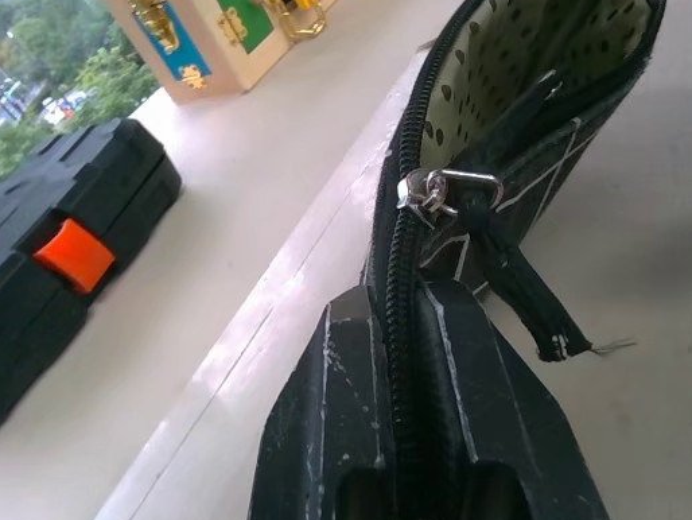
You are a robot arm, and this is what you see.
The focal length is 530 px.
please estimate depth for the grid pouch at (545, 148)
Give it in centimeters.

About 11.4 cm.

i need the depth for the point at (80, 394)
Give it in centimeters.

About 26.8 cm.

I need to know which is nearer the camera, the point at (171, 461) or the point at (156, 189).

The point at (171, 461).

Work out how far the point at (339, 10) is from the camera's viewpoint. Give it in centimeters.

About 51.4 cm.

How much distance separates the camera from the point at (681, 163)? Give it in centimeters.

About 20.4 cm.

What depth would a depth sensor at the camera report for the point at (311, 59)? Give it in centimeters.

About 45.3 cm.

